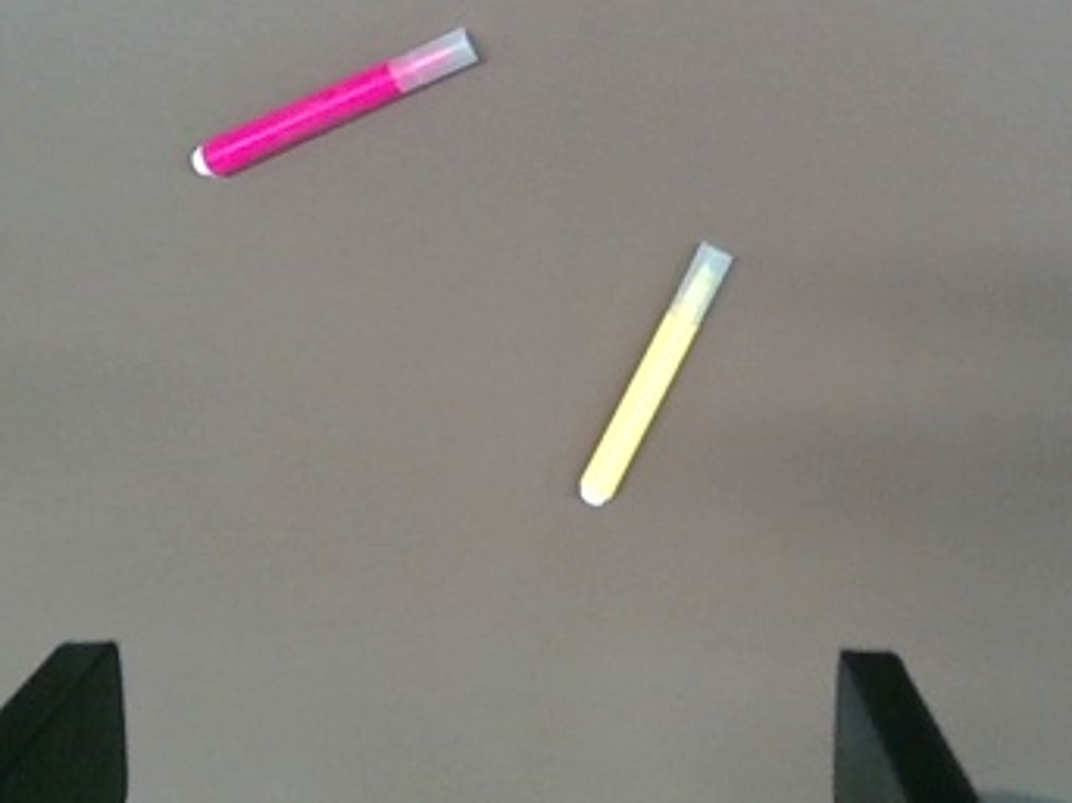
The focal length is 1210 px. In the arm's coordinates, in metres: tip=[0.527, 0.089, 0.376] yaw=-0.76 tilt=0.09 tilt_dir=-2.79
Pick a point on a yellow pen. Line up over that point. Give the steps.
Yellow pen: pixel (667, 351)
Where the gripper would land: (575, 203)
Gap right in the image ~ 0.041 m
Gap up in the image ~ -0.066 m
Image right, in the arm's axes = (cos(yaw), sin(yaw)) = (cos(-0.76), sin(-0.76)) = (0.725, -0.689)
Image up, in the arm's axes = (-sin(yaw), cos(yaw)) = (0.689, 0.725)
Move = gap right * image right + gap up * image up = 0.041 * (0.725, -0.689) + (-0.066) * (0.689, 0.725) = (-0.016, -0.076) m
New position = tip + move = (0.527, 0.089) + (-0.016, -0.076) = (0.511, 0.013) m
Distance to move = sqrt((-0.016)**2 + (-0.076)**2) = 0.078 m
Already lined up (within 0.02 m)? 0.078 >= 0.02, so no
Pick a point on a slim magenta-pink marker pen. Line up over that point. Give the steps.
Slim magenta-pink marker pen: pixel (367, 92)
Where the gripper would land: (575, 203)
Gap right in the image ~ -0.089 m
Gap up in the image ~ 0.051 m
Image right, in the arm's axes = (cos(yaw), sin(yaw)) = (cos(-0.76), sin(-0.76)) = (0.725, -0.689)
Image up, in the arm's axes = (-sin(yaw), cos(yaw)) = (0.689, 0.725)
Move = gap right * image right + gap up * image up = -0.089 * (0.725, -0.689) + 0.051 * (0.689, 0.725) = (-0.029, 0.098) m
New position = tip + move = (0.527, 0.089) + (-0.029, 0.098) = (0.498, 0.187) m
Distance to move = sqrt((-0.029)**2 + 0.098**2) = 0.102 m
Already lined up (within 0.02 m)? 0.102 >= 0.02, so no
